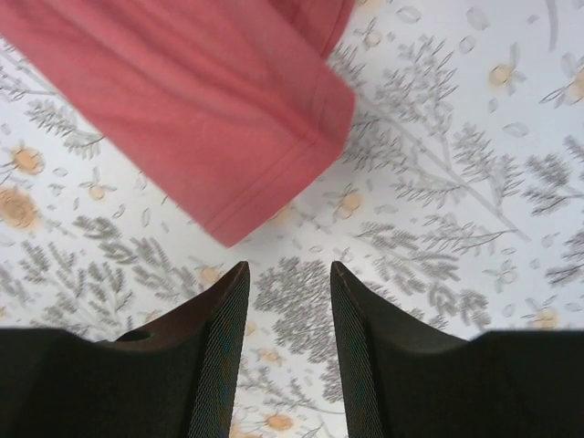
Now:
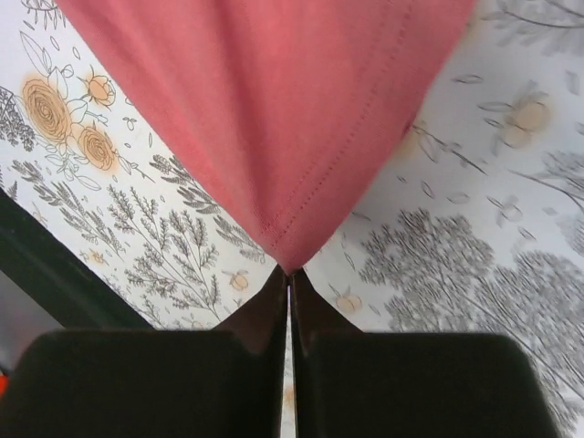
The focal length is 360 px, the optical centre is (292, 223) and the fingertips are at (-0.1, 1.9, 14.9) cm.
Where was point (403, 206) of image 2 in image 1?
[282, 255]
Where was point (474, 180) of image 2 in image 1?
[323, 238]
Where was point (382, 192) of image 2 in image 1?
[268, 246]
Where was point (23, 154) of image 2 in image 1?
out of view
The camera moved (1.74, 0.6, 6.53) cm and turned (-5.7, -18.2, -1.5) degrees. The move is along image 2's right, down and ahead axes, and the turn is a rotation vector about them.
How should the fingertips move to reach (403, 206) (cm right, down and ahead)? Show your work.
In image 1: (282, 255)
Lens distortion: small
With the camera's turn undone = (282, 255) rotated by (5.7, 18.2, 1.5) degrees = (399, 221)
Shift in y = 221 - 206 = 15 px
Pixels from centre = 221 - 223 = -2 px
Depth = (focal length × move down - pixels from centre × move ahead) / shift = (360 × 0.6 - (-2) × 6.53) / 15 = (216 - (-13.06)) / 15 = 229.06 / 15 = 15.3 cm
Right of the camera = (x - centre x) × depth / focal length = (403 - 292) × 15.3 / 360 = 4.7 cm
Down from the camera = (y - centre y) × depth / focal length = (206 - 223) × 15.3 / 360 = -0.7 cm
From the fingertips = (right, down, depth) - fingertips = (4.7, -0.7, 15.3) - (-0.1, 1.9, 14.9) = (4.8, -2.6, 0.4) cm
Is that point where the fingertips would close? no
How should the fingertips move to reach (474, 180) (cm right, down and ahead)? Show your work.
In image 1: (323, 238)
Lens distortion: small
With the camera's turn undone = (323, 238) rotated by (5.7, 18.2, 1.5) degrees = (446, 204)
Shift in x = 446 - 474 = -28 px
Pixels from centre = 446 - 292 = 154 px
Depth = (focal length × move right - pixels from centre × move ahead) / shift = (360 × 1.74 - 154 × 6.53) / (-28) = (626.4 - 1005.62) / (-28) = -379.22 / (-28) = 13.5 cm
Right of the camera = (x - centre x) × depth / focal length = (474 - 292) × 13.5 / 360 = 6.8 cm
Down from the camera = (y - centre y) × depth / focal length = (180 - 223) × 13.5 / 360 = -1.6 cm
From the fingertips = (right, down, depth) - fingertips = (6.8, -1.6, 13.5) - (-0.1, 1.9, 14.9) = (6.9, -3.5, -1.4) cm
Is that point where the fingertips would close? no
